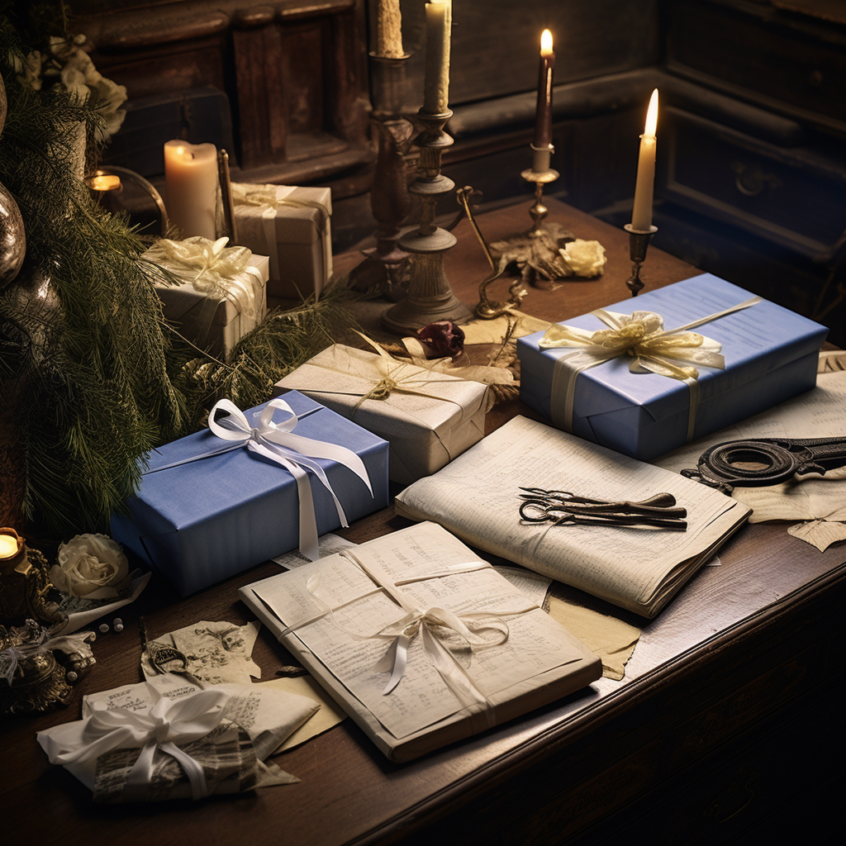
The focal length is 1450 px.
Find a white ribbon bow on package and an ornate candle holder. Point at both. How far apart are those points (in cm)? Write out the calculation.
White ribbon bow on package: pixel (283, 455), depth ≈ 119.4 cm
Ornate candle holder: pixel (387, 180), depth ≈ 157.1 cm
Difference across the image ≈ 29.8 cm
Depth difference = 157.1 - 119.4 = 37.7 cm
Straight-line distance = sqrt(difference across the image^2 + depth difference^2) = sqrt(29.8^2 + 37.7^2) = 48.1 cm
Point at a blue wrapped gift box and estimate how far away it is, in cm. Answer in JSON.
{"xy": [664, 400], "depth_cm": 128.0}
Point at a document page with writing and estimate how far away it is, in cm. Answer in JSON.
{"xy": [428, 665], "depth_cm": 105.8}
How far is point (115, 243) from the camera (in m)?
1.25
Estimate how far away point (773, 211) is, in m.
2.06
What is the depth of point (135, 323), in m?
1.23
